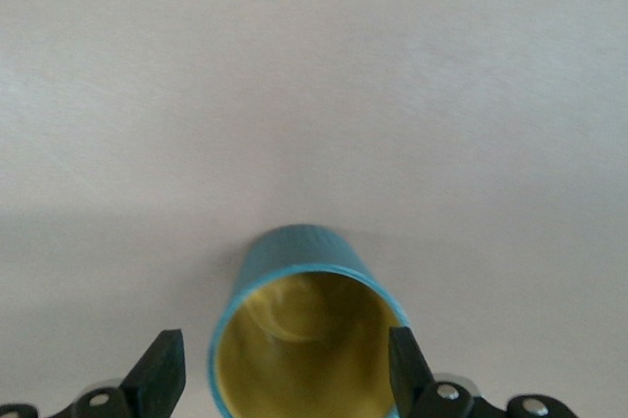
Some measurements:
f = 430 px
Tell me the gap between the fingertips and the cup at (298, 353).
0.094 m away.
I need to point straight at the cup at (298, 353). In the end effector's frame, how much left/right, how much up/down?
Shift 0.002 m to the right and 0.047 m down.
